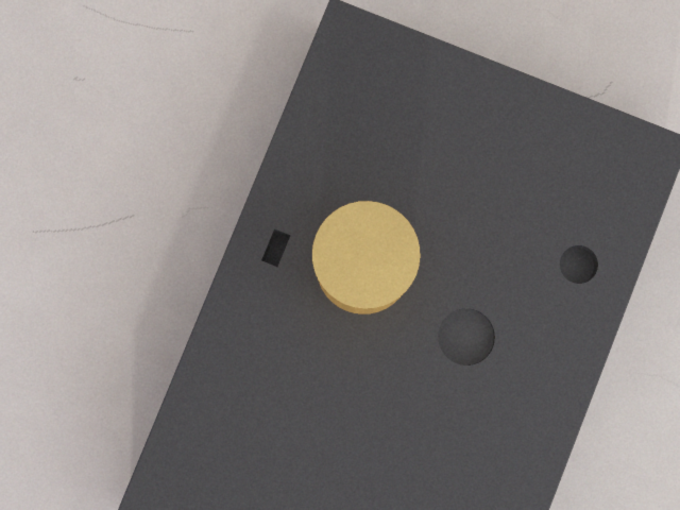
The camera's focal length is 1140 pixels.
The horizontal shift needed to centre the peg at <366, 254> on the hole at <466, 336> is 0.04 meters.
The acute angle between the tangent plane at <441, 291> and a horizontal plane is 0°.
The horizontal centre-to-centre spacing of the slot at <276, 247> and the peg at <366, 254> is 0.03 meters.
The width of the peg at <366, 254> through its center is 0.03 meters.
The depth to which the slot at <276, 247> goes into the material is 0.01 meters.
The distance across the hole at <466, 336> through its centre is 0.02 meters.
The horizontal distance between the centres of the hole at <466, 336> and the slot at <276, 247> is 0.07 meters.
